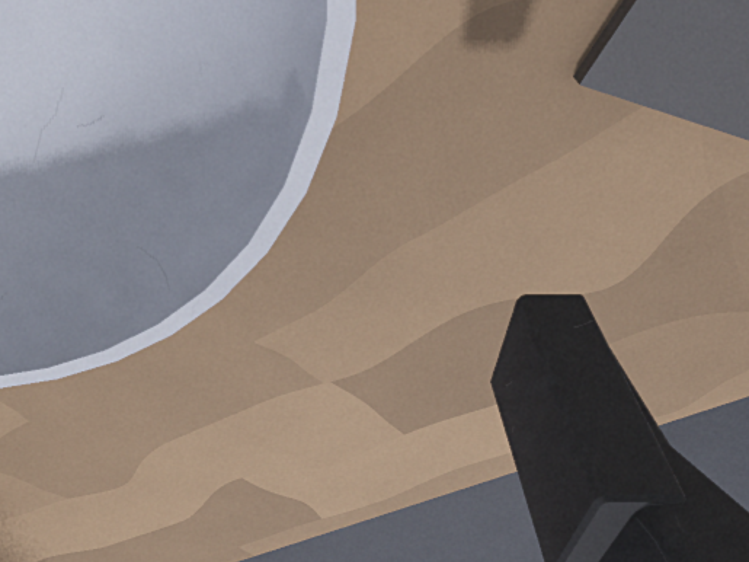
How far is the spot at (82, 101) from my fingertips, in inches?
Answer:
1.9
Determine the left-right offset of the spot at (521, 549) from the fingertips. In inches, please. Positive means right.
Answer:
+3.7
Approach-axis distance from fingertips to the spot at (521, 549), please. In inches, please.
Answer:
1.7
